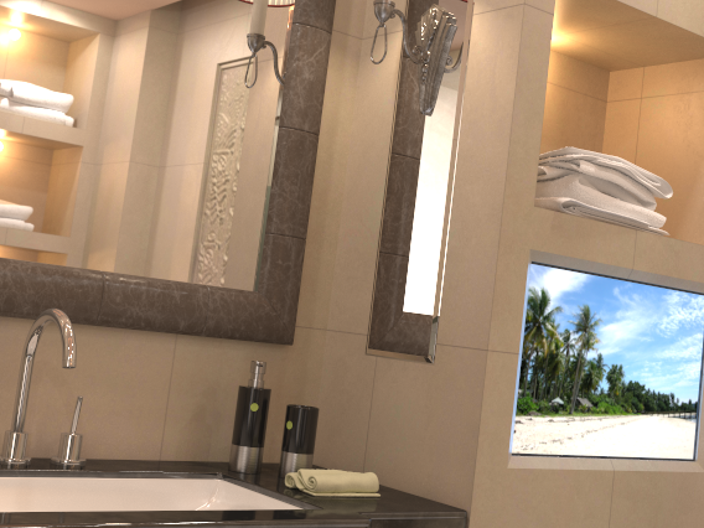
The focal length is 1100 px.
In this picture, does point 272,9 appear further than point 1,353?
Yes

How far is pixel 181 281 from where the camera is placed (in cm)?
213

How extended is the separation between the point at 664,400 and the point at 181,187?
1.09 metres

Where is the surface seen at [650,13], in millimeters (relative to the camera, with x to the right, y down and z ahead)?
(611, -514, 2218)

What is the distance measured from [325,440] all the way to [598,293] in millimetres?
641

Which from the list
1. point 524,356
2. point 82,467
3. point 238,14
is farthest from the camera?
point 238,14

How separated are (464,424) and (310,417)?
0.29 meters

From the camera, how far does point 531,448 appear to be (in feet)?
6.78

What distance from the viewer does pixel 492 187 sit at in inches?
79.0

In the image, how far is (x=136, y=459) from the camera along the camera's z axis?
2.10 metres

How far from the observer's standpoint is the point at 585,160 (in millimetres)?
2145

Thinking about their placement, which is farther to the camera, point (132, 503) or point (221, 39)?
point (221, 39)

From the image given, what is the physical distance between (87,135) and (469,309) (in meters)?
0.77

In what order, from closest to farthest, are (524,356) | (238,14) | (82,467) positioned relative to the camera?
1. (82,467)
2. (524,356)
3. (238,14)

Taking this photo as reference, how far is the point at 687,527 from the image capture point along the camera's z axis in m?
2.33

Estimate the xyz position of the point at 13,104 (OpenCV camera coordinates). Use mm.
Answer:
(-591, -278, 1921)

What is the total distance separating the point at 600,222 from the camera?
2141 millimetres

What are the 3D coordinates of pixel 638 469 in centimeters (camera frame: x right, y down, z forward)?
(58, 41, 223)

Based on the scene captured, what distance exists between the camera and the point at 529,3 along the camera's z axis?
201cm

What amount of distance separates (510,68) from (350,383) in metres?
0.72

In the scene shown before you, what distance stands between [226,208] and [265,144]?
0.53 ft

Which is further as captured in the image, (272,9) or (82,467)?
(272,9)

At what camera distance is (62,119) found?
77.8 inches
